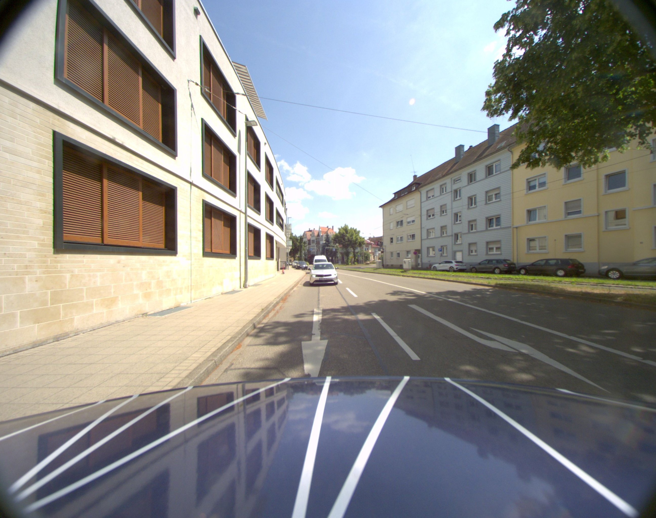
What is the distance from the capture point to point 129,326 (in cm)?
540

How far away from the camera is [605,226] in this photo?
18256 millimetres

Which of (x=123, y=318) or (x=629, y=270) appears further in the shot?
(x=629, y=270)

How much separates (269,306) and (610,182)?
1164 inches

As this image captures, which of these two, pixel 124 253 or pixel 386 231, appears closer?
pixel 124 253

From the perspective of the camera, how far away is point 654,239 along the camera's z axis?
15926 millimetres

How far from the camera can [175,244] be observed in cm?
706

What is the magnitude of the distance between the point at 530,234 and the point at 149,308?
1200 inches

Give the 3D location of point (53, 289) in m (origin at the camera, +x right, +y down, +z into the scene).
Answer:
(-4.83, 0.49, 4.03)

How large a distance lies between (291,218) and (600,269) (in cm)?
3450

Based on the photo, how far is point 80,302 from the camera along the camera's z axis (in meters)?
4.45

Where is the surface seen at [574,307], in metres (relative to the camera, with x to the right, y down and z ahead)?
(7.06, 1.33, 6.62)

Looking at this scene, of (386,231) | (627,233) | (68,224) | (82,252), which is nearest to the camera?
(68,224)

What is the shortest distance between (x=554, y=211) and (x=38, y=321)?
3148 cm

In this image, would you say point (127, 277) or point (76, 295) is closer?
point (76, 295)

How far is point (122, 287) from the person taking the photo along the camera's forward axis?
17.4 ft

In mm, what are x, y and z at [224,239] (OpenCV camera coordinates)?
(-4879, -1009, 10738)

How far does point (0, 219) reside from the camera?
342 cm

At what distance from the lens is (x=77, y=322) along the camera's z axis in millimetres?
4380

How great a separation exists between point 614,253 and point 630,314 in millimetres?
19184

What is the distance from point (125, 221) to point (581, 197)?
30010 mm

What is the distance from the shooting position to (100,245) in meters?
5.01

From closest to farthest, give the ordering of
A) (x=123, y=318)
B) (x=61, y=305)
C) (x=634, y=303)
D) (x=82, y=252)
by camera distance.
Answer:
1. (x=61, y=305)
2. (x=82, y=252)
3. (x=123, y=318)
4. (x=634, y=303)
